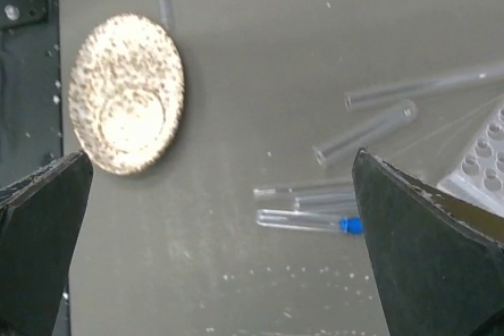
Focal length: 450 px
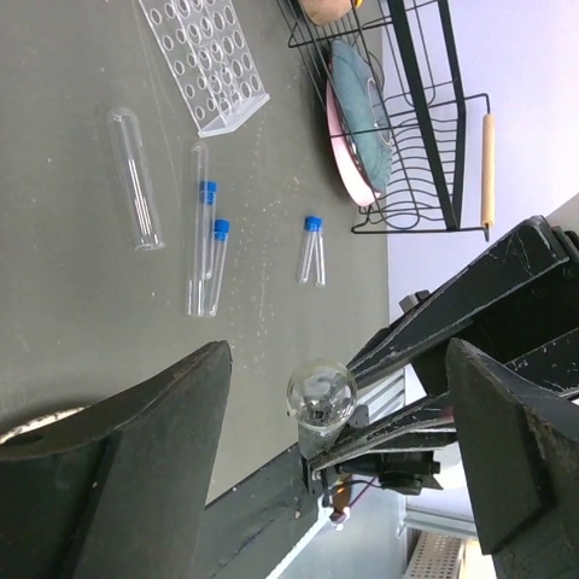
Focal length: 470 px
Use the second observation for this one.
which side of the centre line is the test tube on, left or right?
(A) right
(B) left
B
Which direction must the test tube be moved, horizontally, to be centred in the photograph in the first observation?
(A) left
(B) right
A
